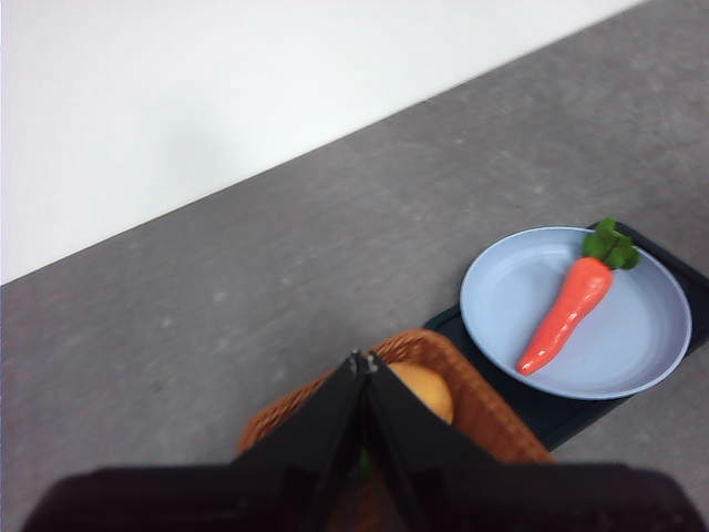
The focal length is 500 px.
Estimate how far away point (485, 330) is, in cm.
49.5
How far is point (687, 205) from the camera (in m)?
0.577
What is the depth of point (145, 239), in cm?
70.7
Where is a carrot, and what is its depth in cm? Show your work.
Location: (609, 249)
Endpoints: (529, 343), (624, 235)
Apparent size = sqrt((624 - 529)^2 + (343 - 235)^2) = 144 px
Physical size: about 14.6 cm
Distance = focal length * physical size / apparent size = 500 * 14.6 / 144 = 50.7 cm
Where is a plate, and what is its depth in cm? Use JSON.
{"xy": [628, 344], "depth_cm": 46.7}
